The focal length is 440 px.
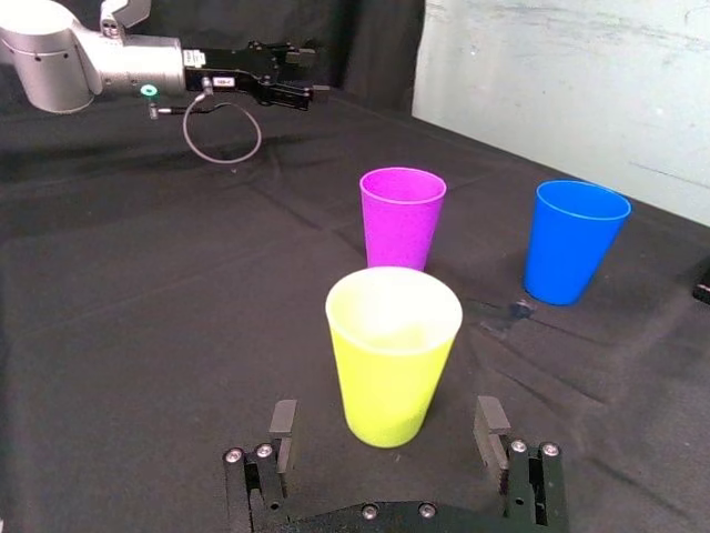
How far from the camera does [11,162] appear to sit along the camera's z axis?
537 millimetres

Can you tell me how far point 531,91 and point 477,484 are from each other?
2.695 ft

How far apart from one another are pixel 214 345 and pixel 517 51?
0.833 m

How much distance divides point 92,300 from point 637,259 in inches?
18.38

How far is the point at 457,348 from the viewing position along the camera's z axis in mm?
300

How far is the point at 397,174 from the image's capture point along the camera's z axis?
347mm

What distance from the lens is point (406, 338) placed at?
24.1 centimetres

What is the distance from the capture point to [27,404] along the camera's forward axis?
25.2cm

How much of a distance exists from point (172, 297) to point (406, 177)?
0.672 ft

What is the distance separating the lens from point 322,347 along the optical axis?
297mm

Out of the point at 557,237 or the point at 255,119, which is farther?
the point at 255,119

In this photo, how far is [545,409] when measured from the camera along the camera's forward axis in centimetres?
26.0

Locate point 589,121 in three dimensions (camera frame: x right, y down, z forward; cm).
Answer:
(40.9, -27.0, 77.0)

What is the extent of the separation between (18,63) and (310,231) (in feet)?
0.987

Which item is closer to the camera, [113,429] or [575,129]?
[113,429]

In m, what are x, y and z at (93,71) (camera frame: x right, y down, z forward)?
(-0.251, -0.191, 0.409)

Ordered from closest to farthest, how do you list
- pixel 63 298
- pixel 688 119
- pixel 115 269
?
pixel 63 298
pixel 115 269
pixel 688 119

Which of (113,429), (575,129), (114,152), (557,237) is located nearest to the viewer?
(113,429)

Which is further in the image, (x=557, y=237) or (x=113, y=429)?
(x=557, y=237)

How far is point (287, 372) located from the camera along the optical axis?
278 millimetres

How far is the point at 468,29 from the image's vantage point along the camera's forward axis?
91.6cm

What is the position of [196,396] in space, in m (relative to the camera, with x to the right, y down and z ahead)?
(-0.097, 0.074, 0.260)

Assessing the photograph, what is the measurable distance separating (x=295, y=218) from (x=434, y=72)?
2.491 feet
